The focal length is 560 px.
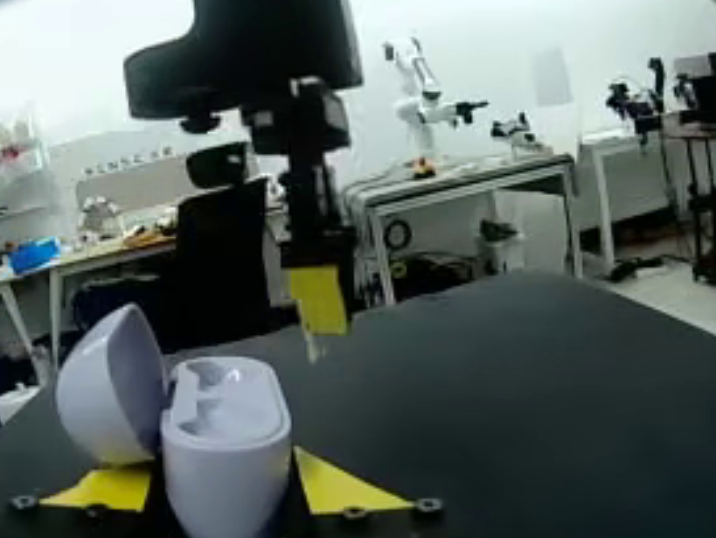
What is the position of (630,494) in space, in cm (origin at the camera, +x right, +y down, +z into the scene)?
(16.0, 12.5, 26.9)

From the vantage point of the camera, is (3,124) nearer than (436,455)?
No

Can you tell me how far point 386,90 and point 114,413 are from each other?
310.3 cm

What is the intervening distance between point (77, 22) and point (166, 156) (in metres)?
1.025

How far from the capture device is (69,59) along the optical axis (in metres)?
2.772

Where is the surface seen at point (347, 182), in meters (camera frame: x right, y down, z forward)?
(-0.053, -0.479, 3.061)

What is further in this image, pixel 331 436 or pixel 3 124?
pixel 3 124

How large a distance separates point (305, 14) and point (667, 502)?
0.306 metres

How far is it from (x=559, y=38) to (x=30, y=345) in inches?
139.24

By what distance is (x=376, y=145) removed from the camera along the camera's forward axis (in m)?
3.049

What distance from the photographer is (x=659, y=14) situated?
3.157m

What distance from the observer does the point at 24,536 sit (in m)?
0.066

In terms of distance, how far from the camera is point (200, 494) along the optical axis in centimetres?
9.1

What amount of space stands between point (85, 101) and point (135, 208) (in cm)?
72.2

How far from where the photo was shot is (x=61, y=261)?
243.7cm

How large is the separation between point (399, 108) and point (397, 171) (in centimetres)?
32.7

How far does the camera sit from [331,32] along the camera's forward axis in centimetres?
22.2

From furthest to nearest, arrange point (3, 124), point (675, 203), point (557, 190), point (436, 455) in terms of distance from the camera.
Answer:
point (675, 203)
point (3, 124)
point (557, 190)
point (436, 455)

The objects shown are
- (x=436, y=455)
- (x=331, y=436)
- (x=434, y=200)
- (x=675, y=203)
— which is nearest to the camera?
(x=436, y=455)

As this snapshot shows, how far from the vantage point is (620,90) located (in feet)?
8.820

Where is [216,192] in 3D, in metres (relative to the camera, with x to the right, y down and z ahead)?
(-0.540, -0.293, 2.064)

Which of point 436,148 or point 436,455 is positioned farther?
point 436,148

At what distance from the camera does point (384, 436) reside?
398 mm
